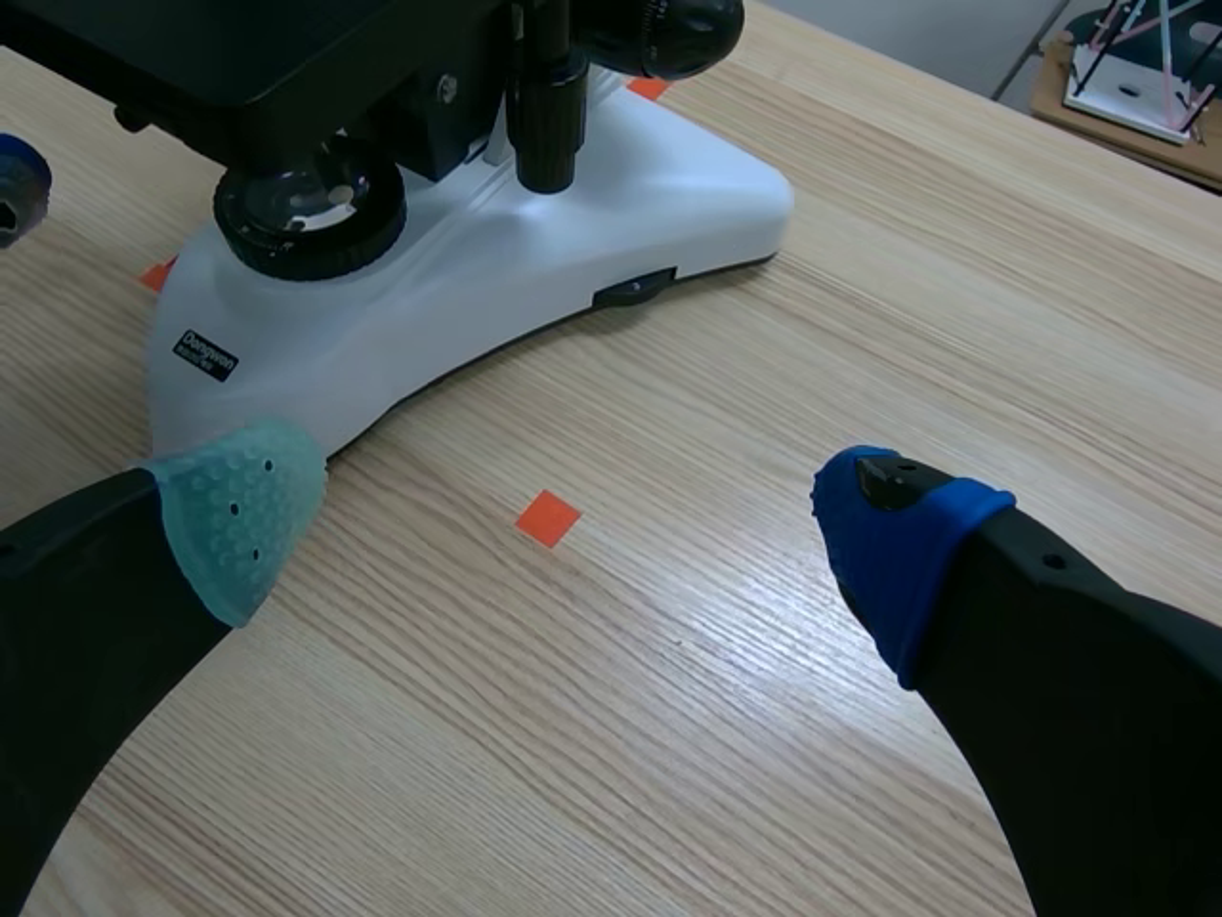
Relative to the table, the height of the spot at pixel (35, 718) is 0.193 m.
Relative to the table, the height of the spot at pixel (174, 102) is 0.182 m.
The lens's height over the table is 0.279 m.
